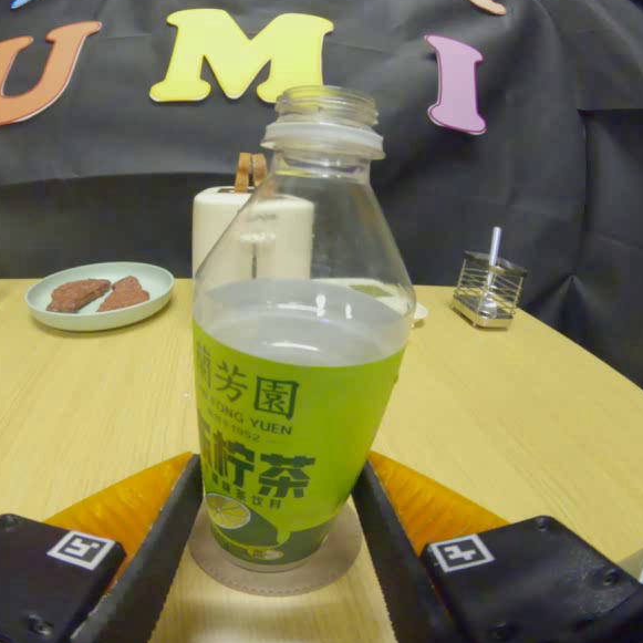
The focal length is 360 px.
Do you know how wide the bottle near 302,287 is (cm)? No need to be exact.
about 6 centimetres

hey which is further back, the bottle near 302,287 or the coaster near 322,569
the coaster

